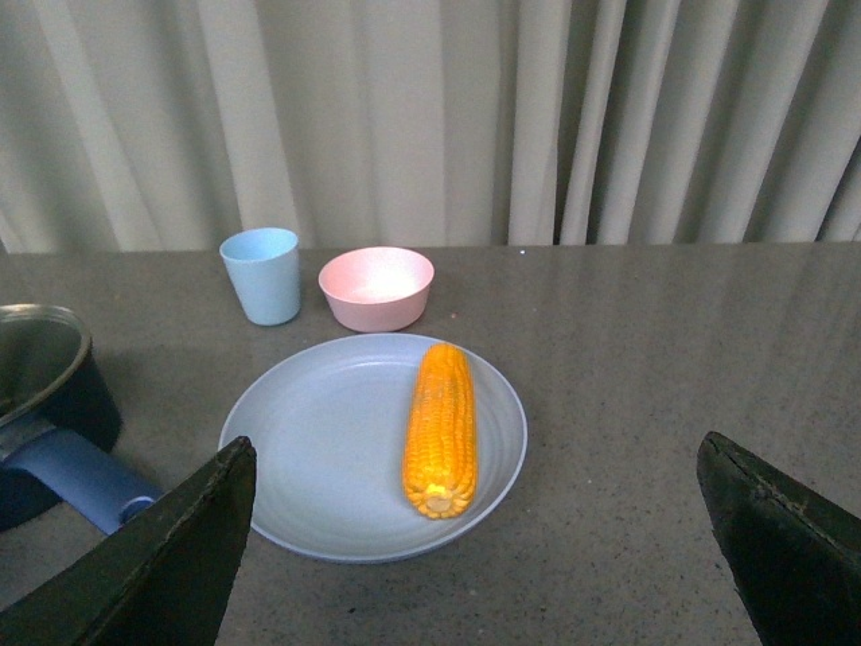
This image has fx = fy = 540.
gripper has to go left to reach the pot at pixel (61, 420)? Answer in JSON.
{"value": true}
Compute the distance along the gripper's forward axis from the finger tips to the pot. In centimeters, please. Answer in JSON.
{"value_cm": 20.5}
